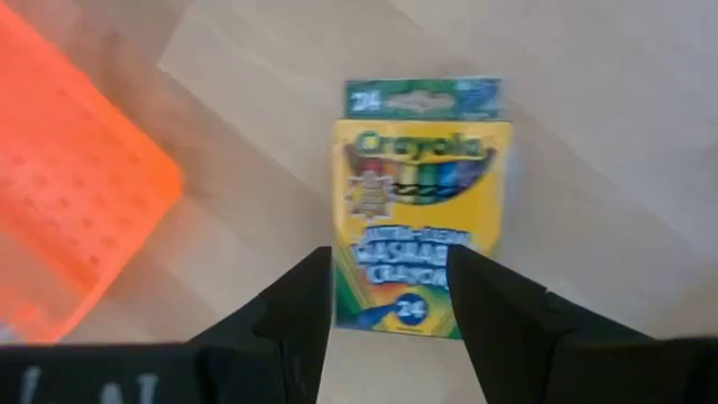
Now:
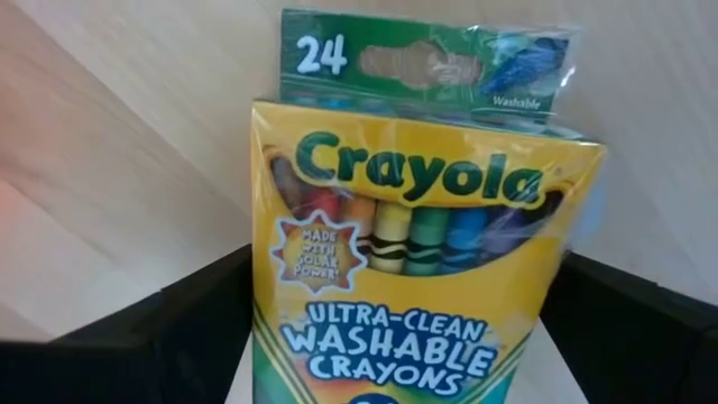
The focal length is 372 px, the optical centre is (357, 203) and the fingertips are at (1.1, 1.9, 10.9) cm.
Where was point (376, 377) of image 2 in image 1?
[409, 279]
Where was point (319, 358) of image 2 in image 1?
[373, 267]
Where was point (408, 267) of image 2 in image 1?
[418, 199]
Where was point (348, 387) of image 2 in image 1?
[393, 289]
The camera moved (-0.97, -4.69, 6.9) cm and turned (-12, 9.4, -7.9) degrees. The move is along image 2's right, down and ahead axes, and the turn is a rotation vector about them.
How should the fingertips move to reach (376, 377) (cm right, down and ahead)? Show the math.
Same point in image 1: (409, 279)
Lens distortion: small
Corrected for the turn = (409, 279) rotated by (12, -9.4, 7.9) degrees = (342, 202)
Shift in y = 202 - 377 = -175 px
Pixels from centre = 202 - 203 = -1 px
Depth = (focal length * move down - pixels from centre * move ahead) / shift = (372 * (-4.69) - (-1) * 6.9) / (-175) = (-1744.68 - (-6.9)) / (-175) = -1737.78 / (-175) = 9.9 cm
Right of the camera = (x - centre x) * depth / focal length = (376 - 357) * 9.9 / 372 = 0.5 cm
Down from the camera = (y - centre y) * depth / focal length = (377 - 203) * 9.9 / 372 = 4.6 cm
Offset = (right, down, depth) - fingertips = (0.5, 4.6, 9.9) - (1.1, 1.9, 10.9) = (-0.6, 2.7, -1.0) cm
Would closing now pinch that exact spot? no
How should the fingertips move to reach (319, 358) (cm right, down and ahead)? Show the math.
Same point in image 1: (373, 267)
Lens distortion: small
Corrected for the turn = (373, 267) rotated by (12, -9.4, 7.9) degrees = (308, 186)
Shift in y = 186 - 358 = -172 px
Pixels from centre = 186 - 203 = -17 px
Depth = (focal length * move down - pixels from centre * move ahead) / shift = (372 * (-4.69) - (-17) * 6.9) / (-172) = (-1744.68 - (-117.3)) / (-172) = -1627.38 / (-172) = 9.5 cm
Right of the camera = (x - centre x) * depth / focal length = (319 - 357) * 9.5 / 372 = -1.0 cm
Down from the camera = (y - centre y) * depth / focal length = (358 - 203) * 9.5 / 372 = 4.0 cm
Offset = (right, down, depth) - fingertips = (-1.0, 4.0, 9.5) - (1.1, 1.9, 10.9) = (-2.1, 2.1, -1.4) cm
Would closing now pinch that exact spot? maybe
